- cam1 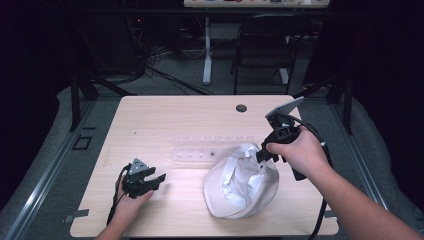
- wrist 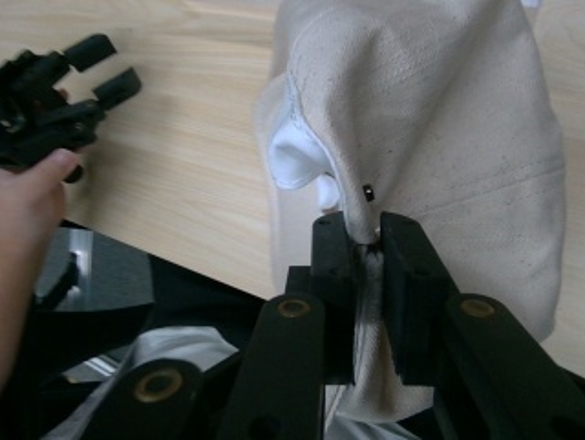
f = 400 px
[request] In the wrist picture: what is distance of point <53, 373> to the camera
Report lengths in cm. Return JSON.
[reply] {"value_cm": 58.8}
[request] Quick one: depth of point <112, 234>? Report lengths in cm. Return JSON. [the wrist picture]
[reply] {"value_cm": 45.8}
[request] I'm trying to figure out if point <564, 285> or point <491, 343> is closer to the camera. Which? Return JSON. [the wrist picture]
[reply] {"value": "point <491, 343>"}
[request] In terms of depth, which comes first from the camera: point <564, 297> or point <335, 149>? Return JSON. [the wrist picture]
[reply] {"value": "point <335, 149>"}
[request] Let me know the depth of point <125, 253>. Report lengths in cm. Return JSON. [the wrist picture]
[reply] {"value_cm": 134.4}
